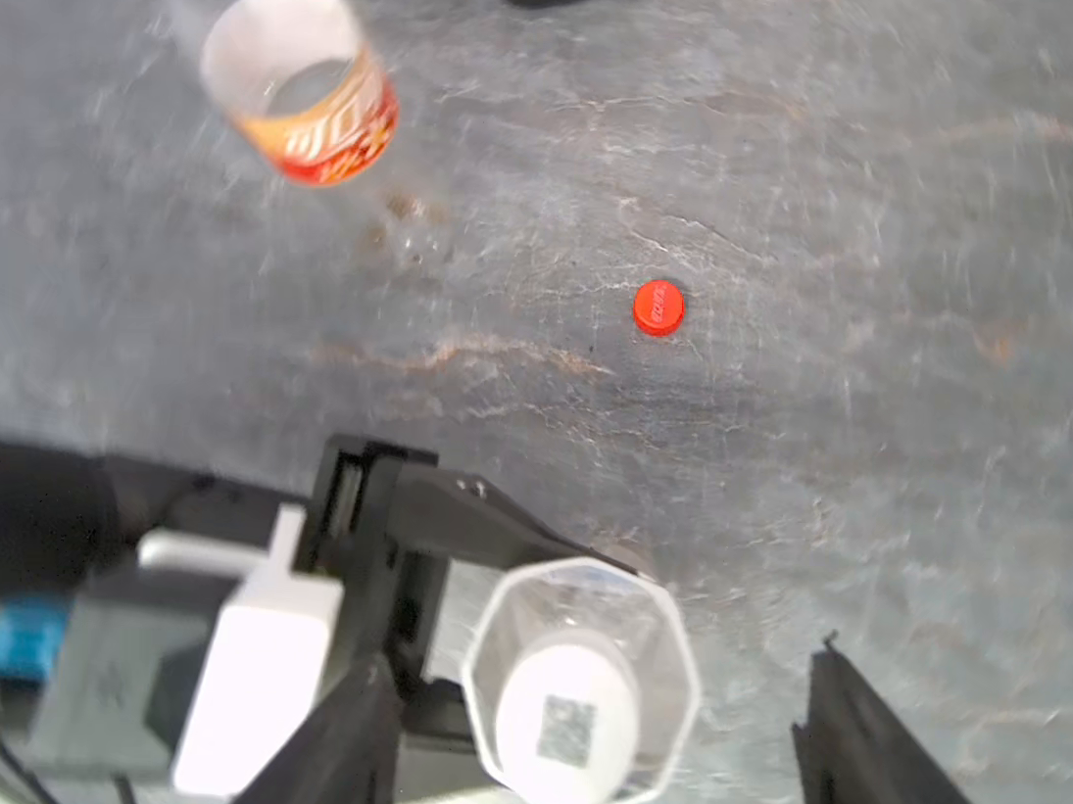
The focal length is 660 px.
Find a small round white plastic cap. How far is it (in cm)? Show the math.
Position in the image: (566, 724)
Edge pixels: (494, 723), (639, 723)
Apparent size = 639 - 494 = 145 px
Actual size ≈ 3.0 cm
Distance = focal length × actual size / apparent size = 660 × 3.0 / 145 = 13.7 cm
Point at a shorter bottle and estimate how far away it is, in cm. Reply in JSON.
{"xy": [267, 26], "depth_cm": 22.7}
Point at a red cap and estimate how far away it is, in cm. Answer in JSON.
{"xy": [658, 300], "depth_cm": 38.2}
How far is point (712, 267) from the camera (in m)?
0.394
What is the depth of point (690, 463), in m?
0.360
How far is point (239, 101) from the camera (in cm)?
24.1
